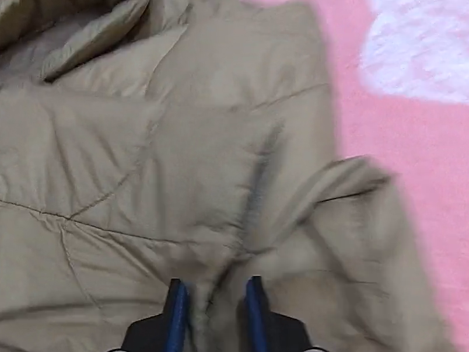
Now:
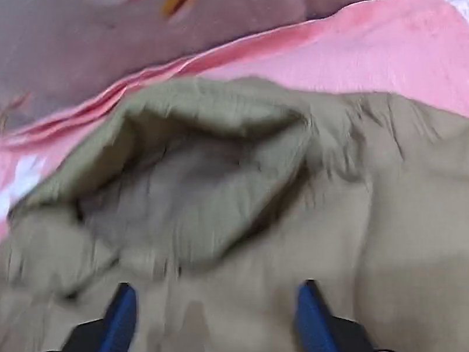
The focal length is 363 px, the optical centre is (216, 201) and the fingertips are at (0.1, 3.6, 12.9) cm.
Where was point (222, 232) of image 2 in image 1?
[72, 50]
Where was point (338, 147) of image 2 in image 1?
[175, 16]
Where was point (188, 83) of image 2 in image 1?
out of view
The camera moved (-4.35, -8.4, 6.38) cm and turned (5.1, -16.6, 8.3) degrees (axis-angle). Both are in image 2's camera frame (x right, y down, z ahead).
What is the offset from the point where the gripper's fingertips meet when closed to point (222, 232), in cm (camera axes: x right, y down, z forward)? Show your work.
In image 1: (72, 50)
Lens distortion: too large to triangulate
Estimated depth ≈ 17.7 cm
Right of the camera = (x − centre x) × depth / focal length = (222 − 216) × 17.7 / 363 = 0.3 cm
Down from the camera = (y − centre y) × depth / focal length = (232 − 201) × 17.7 / 363 = 1.5 cm
From the fingertips = (right, down, depth) − fingertips = (0.3, 1.5, 17.7) − (0.1, 3.6, 12.9) = (0.2, -2.1, 4.8) cm
If I closed now, would that point be between the fingertips? no
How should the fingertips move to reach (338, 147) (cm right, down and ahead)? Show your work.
In image 1: (175, 16)
Lens distortion: too large to triangulate
Estimated depth ≈ 18.9 cm
Right of the camera ≈ 6.6 cm
Down from the camera ≈ -3.0 cm
From the fingertips = (right, down, depth) − fingertips = (6.6, -3.0, 18.9) − (0.1, 3.6, 12.9) = (6.5, -6.6, 6.0) cm
If I closed now, would that point be between the fingertips? no
